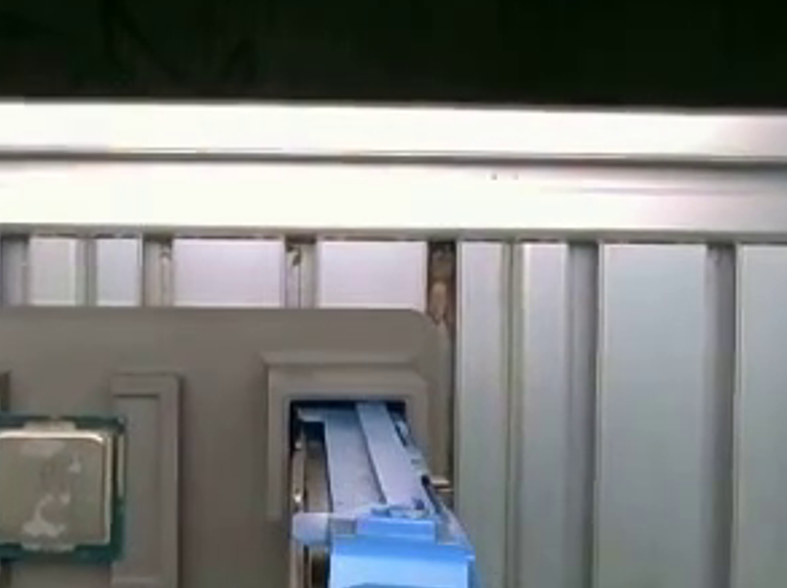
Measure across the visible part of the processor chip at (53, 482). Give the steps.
Physical span ≈ 3.6 cm
Edge pixels: (53, 417), (53, 554)
Apparent span = 554 − 417 = 137 px
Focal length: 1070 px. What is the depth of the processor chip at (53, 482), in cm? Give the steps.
Depth = focal length × physical span / apparent span = 1070 × 3.6 / 137 = 28.1 cm
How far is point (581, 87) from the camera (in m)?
1.120
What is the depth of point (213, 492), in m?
0.287
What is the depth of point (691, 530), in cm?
30.0
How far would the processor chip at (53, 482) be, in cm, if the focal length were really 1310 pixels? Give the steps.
Depth = focal length × physical span / apparent span = 1310 × 3.6 / 137 = 34.4 cm
